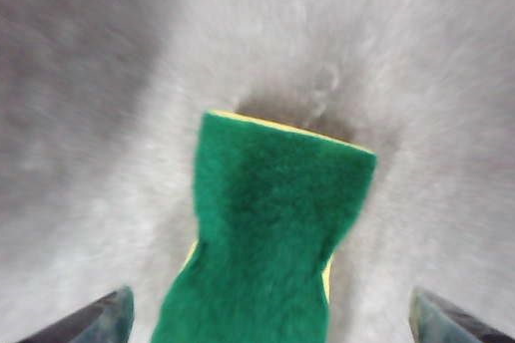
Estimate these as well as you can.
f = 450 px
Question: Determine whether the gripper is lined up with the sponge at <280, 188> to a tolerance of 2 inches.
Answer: yes

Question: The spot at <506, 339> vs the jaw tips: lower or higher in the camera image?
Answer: lower

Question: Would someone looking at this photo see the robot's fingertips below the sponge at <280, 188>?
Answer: yes

